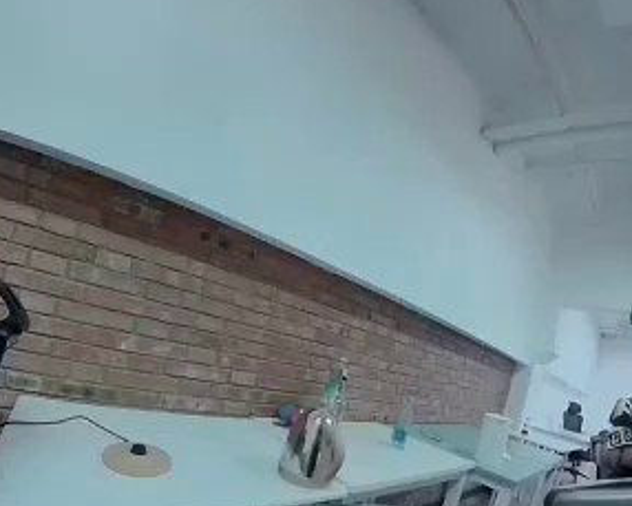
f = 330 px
Between point (x=226, y=182) and point (x=425, y=312), the more distant from the lens is point (x=425, y=312).
The camera is separated from point (x=292, y=255) by one hundred forty-two centimetres.
Point (x=557, y=180) is at a depth of two hundred ninety-two centimetres.
Along the camera's viewing axis, point (x=244, y=173) is one hundred fifteen centimetres out.
